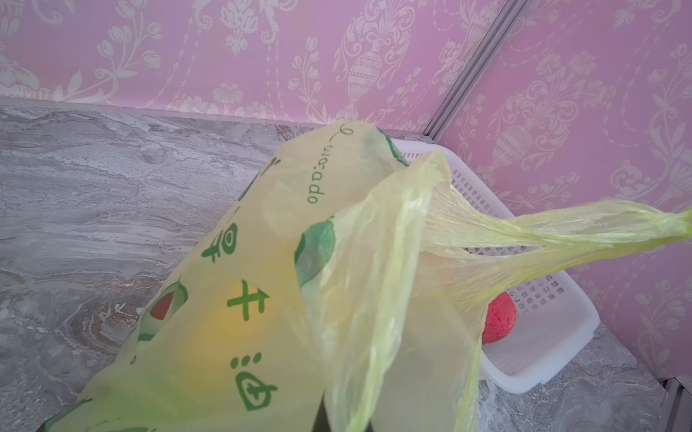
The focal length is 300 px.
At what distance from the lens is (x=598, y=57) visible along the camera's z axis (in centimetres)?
61.2

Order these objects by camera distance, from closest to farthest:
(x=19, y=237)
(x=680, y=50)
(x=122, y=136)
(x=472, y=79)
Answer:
(x=19, y=237)
(x=122, y=136)
(x=680, y=50)
(x=472, y=79)

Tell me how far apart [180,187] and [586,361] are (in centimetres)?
67.7

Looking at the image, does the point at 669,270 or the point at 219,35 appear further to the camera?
the point at 669,270

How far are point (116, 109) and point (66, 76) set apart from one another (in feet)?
0.213

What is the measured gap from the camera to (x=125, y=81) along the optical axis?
44.8 cm

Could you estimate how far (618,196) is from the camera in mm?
601

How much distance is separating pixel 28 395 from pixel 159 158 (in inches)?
11.02

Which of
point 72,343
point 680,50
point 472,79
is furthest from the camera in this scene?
point 472,79

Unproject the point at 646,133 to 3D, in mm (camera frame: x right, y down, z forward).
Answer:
(566, -145, 567)

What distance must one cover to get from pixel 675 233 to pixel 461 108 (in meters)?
0.827

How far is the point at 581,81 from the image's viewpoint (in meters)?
0.635

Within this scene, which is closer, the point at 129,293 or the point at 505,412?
the point at 129,293

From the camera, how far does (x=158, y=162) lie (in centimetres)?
40.3

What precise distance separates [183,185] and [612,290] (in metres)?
0.829

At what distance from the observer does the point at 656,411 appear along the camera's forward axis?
0.475 m

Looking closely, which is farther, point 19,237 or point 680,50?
point 680,50

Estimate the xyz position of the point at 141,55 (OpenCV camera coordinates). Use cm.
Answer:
(-29.7, -21.7, 43.5)

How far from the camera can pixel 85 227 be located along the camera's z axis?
0.307 m

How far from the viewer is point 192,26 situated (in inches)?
17.41

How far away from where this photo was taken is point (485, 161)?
31.84 inches

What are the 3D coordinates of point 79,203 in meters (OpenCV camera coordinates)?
(-0.291, -0.012, 0.321)

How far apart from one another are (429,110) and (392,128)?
0.127 metres
